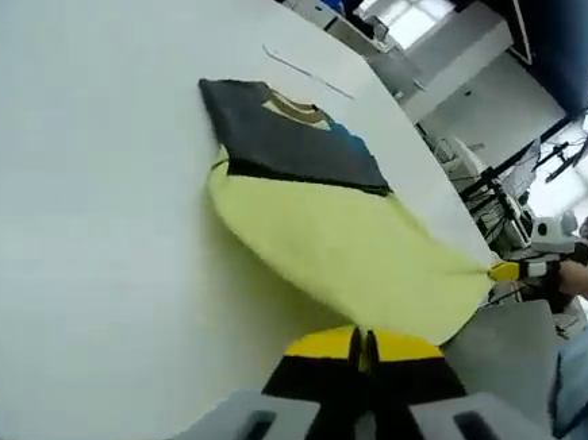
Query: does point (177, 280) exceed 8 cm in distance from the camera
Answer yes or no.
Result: yes
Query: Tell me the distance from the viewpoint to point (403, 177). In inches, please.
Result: 23.9 in
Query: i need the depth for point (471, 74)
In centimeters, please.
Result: 363.3 cm
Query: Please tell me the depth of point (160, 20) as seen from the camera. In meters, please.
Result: 0.355 m
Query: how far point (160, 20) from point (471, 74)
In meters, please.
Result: 4.995 m
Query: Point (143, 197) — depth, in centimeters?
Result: 21.5 cm
